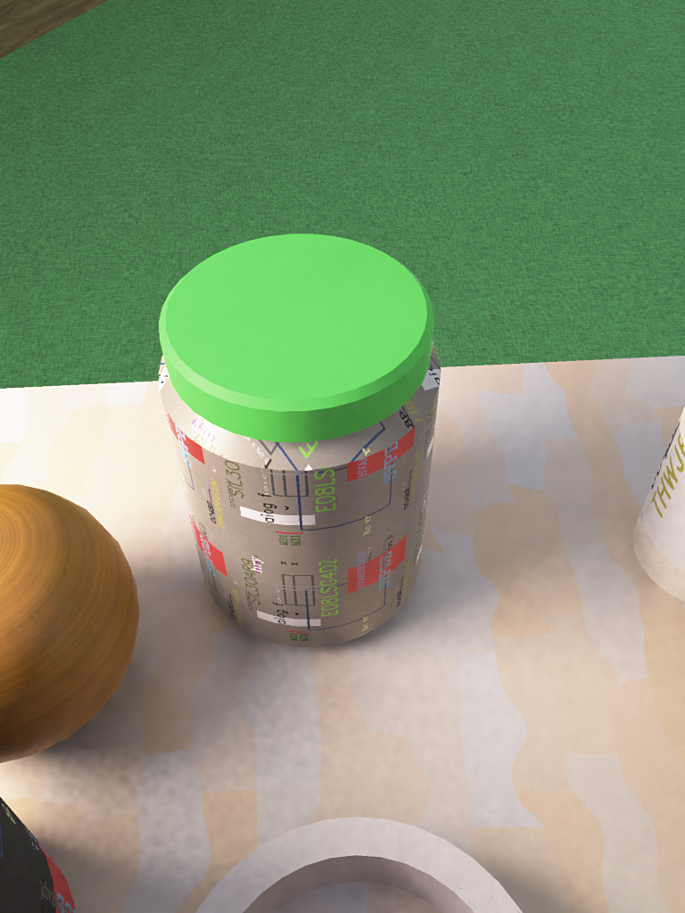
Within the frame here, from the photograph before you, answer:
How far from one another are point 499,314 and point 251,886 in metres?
1.69

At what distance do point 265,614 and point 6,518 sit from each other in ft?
0.28

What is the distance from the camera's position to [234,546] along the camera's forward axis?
0.25 m

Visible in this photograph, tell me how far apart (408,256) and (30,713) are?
5.986 feet

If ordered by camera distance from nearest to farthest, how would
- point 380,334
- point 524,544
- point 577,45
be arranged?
point 380,334 < point 524,544 < point 577,45

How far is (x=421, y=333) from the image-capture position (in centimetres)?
21.7

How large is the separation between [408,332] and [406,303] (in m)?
0.01

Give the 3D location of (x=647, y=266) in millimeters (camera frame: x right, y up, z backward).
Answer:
(694, 434, -1919)

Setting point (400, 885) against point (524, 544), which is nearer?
point (400, 885)

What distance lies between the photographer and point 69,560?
23.2cm

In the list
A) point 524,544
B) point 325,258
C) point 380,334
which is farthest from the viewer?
point 524,544

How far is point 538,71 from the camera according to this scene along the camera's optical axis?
2585 mm

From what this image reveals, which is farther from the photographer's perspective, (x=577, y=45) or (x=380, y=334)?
(x=577, y=45)

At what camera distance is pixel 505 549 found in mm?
314

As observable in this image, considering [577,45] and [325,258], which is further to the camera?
[577,45]

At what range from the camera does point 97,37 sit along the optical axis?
2.79 metres

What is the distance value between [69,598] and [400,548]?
99mm

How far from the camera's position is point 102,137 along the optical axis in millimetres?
2336

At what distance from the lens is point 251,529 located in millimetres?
236

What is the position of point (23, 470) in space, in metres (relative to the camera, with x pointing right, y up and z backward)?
(-0.129, -0.006, -0.342)

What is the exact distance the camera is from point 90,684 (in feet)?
0.77

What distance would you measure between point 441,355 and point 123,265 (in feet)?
2.54

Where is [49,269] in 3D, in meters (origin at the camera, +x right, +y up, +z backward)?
(-0.671, 0.428, -1.931)
